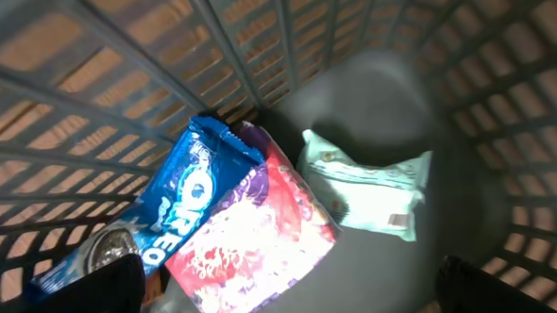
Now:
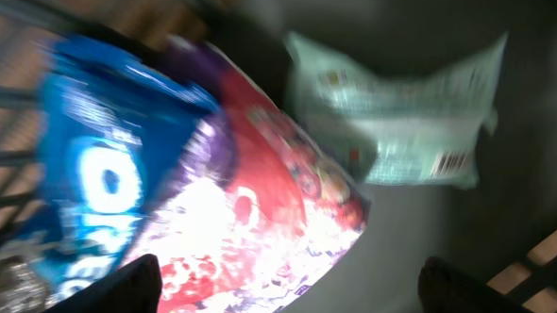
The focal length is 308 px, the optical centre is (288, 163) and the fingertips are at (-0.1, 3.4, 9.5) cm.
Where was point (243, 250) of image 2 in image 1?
[259, 249]
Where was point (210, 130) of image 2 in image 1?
[255, 173]
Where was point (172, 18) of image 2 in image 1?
[245, 110]
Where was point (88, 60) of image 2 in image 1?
[204, 126]
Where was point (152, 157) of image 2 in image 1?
[222, 182]
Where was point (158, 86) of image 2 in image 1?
[236, 145]
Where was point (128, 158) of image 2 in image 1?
[211, 179]
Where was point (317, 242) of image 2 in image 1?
[306, 247]
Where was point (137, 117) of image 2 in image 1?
[221, 158]
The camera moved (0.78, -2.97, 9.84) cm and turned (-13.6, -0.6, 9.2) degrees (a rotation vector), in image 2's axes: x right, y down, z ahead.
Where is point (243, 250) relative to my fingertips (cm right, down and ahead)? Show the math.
Same point in image 1: (259, 249)
Lens distortion: small
Corrected for the turn = (259, 249) rotated by (13.6, 0.6, -9.2) degrees = (271, 177)
Disparity in y = 177 - 250 = -73 px
Pixels from centre = 177 - 163 = 14 px
Depth = (focal length * move down - pixels from centre * move ahead) / disparity = (308 * (-2.97) - 14 * 9.84) / (-73) = (-914.76 - 137.76) / (-73) = -1052.52 / (-73) = 14.4 cm
Right of the camera = (x - centre x) * depth / focal length = (243 - 288) * 14.4 / 308 = -2.1 cm
Down from the camera = (y - centre y) * depth / focal length = (250 - 163) * 14.4 / 308 = 4.1 cm
From the fingertips = (right, down, depth) - fingertips = (-2.1, 4.1, 14.4) - (-0.1, 3.4, 9.5) = (-2.0, 0.7, 4.9) cm
Between the fingers? no
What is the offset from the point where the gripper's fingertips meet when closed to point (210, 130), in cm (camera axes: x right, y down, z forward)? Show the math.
Same point in image 1: (255, 173)
Lens distortion: small
Corrected for the turn = (255, 173) rotated by (13.6, 0.6, -9.2) degrees = (254, 104)
Disparity in x = 254 - 210 = 44 px
Pixels from centre = 254 - 288 = -34 px
Depth = (focal length * move right - pixels from centre * move ahead) / disparity = (308 * 0.78 - (-34) * 9.84) / 44 = (240.24 - (-334.56)) / 44 = 574.8 / 44 = 13.1 cm
Right of the camera = (x - centre x) * depth / focal length = (210 - 288) * 13.1 / 308 = -3.3 cm
Down from the camera = (y - centre y) * depth / focal length = (130 - 163) * 13.1 / 308 = -1.4 cm
From the fingertips = (right, down, depth) - fingertips = (-3.3, -1.4, 13.1) - (-0.1, 3.4, 9.5) = (-3.2, -4.8, 3.6) cm
Between the fingers? no
